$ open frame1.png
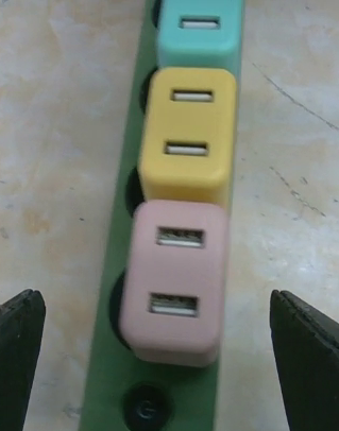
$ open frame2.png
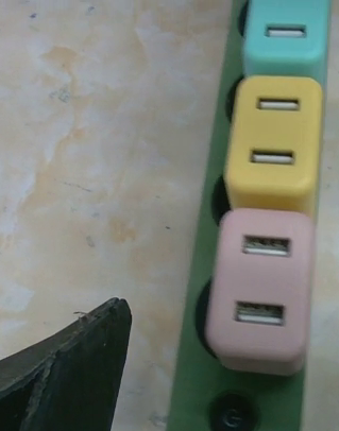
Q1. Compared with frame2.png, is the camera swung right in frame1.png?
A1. yes

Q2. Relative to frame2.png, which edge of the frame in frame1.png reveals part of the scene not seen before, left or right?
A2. right

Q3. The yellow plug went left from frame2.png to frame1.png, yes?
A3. yes

